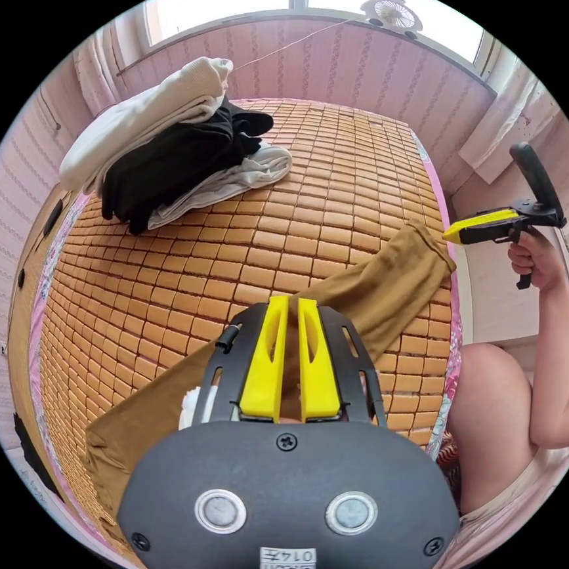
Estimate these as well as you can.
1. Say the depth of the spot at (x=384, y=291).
~0.22 m
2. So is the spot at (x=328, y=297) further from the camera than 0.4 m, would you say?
no
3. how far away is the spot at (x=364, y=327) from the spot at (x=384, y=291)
~0.06 m
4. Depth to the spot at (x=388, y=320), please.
~0.21 m
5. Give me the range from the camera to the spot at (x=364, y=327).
~0.21 m
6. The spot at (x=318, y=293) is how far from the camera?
~0.22 m
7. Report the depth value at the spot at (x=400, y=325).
~0.21 m
